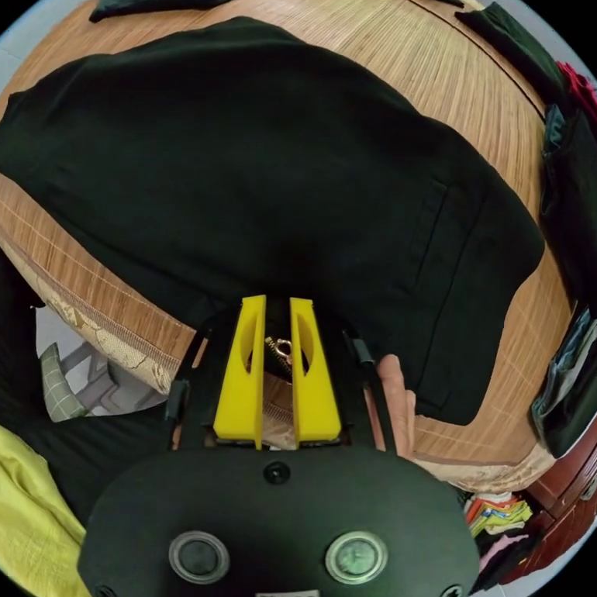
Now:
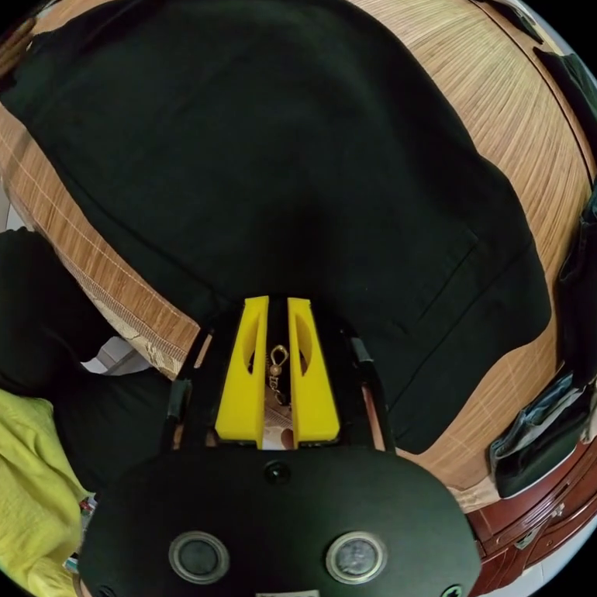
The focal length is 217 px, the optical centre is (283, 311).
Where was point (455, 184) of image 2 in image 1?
[409, 144]
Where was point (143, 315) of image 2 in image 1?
[145, 333]
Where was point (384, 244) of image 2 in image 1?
[360, 210]
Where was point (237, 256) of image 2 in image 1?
[226, 251]
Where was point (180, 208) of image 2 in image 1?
[167, 220]
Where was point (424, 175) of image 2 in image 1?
[378, 143]
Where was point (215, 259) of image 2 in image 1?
[207, 259]
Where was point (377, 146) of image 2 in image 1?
[329, 129]
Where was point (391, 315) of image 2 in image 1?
[388, 277]
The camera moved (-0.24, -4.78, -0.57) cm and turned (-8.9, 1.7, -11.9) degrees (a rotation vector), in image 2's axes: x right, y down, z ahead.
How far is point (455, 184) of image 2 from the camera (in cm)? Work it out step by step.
In image 1: (409, 144)
Lens distortion: too large to triangulate
Depth: about 15.3 cm
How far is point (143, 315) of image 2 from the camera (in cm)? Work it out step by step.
In image 1: (145, 333)
Lens distortion: too large to triangulate
Depth: about 23.6 cm
